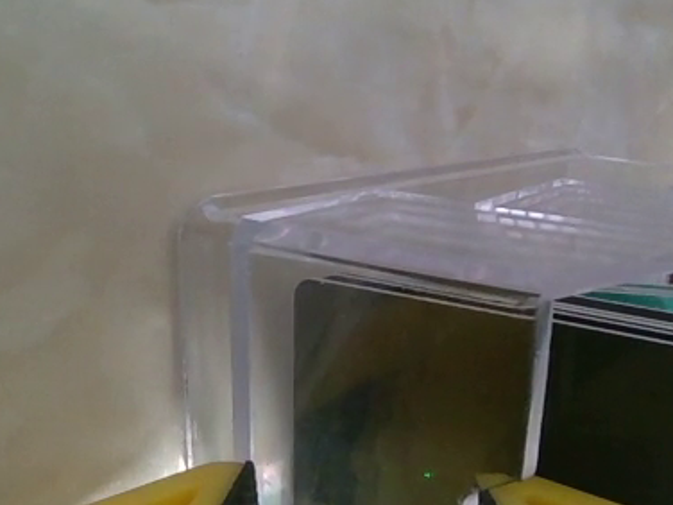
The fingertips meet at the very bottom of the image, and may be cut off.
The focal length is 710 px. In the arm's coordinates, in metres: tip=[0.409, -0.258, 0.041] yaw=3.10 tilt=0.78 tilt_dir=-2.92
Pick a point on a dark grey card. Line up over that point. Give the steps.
Dark grey card: at (385, 414)
Spot straight below the gripper: (294, 456)
Offset right in the picture ≈ 0.007 m
Offset up in the picture ≈ 0.009 m
Picture right, in the arm's axes = (cos(yaw), sin(yaw)) = (cos(3.10), sin(3.10)) = (-0.999, 0.042)
Picture up, in the arm's axes = (-sin(yaw), cos(yaw)) = (-0.042, -0.999)
Move = offset right × picture right + offset up × picture up = 0.007 × (-0.999, 0.042) + 0.009 × (-0.042, -0.999) = (-0.007, -0.009) m
Target = tip + move = (0.409, -0.258) + (-0.007, -0.009) = (0.402, -0.267) m
Length of the move = √((-0.007)² + (-0.009)²) = 0.011 m
Lined up before moving (within 0.02 m)? 0.011 < 0.02, so yes
